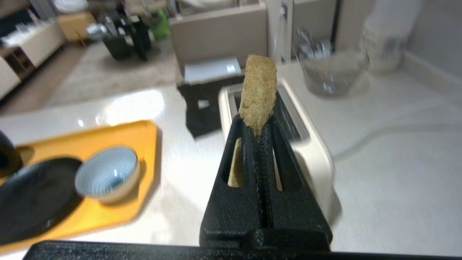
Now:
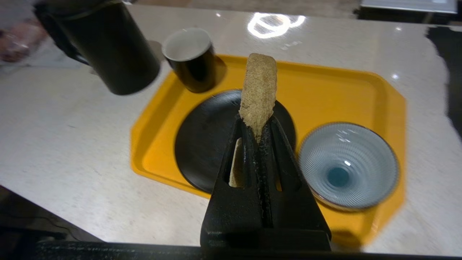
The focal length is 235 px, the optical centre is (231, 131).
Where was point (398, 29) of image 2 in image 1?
hidden
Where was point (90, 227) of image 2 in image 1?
out of view
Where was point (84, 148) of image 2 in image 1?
out of view
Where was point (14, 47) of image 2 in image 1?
out of view
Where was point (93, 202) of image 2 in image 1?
out of view
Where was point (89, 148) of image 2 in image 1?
out of view
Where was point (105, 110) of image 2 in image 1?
out of view
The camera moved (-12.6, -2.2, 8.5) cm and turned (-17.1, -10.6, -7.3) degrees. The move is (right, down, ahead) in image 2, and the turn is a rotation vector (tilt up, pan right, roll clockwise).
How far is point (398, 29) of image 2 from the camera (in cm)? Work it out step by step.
In image 1: hidden, so can't triangulate
Depth by eye ~ 45.5 cm
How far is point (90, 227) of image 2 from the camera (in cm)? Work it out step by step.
In image 1: out of view, so can't triangulate
Depth by eye ~ 36.6 cm
